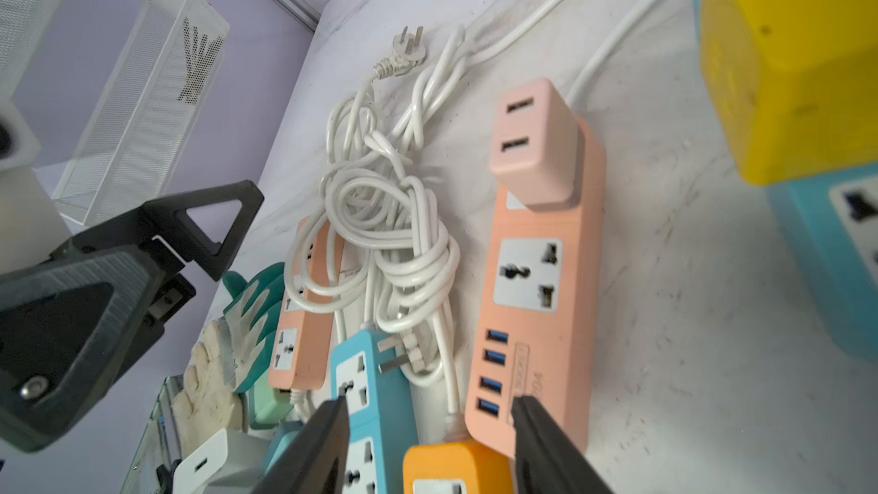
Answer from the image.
<question>In screen terms, is the light-blue power strip @ (392,414) up or down from the small pale-pink square plug @ (534,140)? Answer in JSON.</question>
<answer>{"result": "down"}</answer>
<question>is the orange power strip @ (459,464) down or up from the small pale-pink square plug @ (534,140) in the frame
Answer in JSON.</question>
<answer>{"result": "down"}</answer>
<question>Is the small pale-pink square plug @ (534,140) closer to the camera or farther from it than the light-blue power strip @ (392,414)? Answer in JSON.</question>
<answer>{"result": "closer"}</answer>
<question>From the orange power strip @ (459,464), is the gripper toward the right or left edge of the image? Answer in JSON.</question>
<answer>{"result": "left"}</answer>
<question>Are the robot's fingers to the left of the small pale-pink square plug @ (534,140)? Answer in JSON.</question>
<answer>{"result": true}</answer>
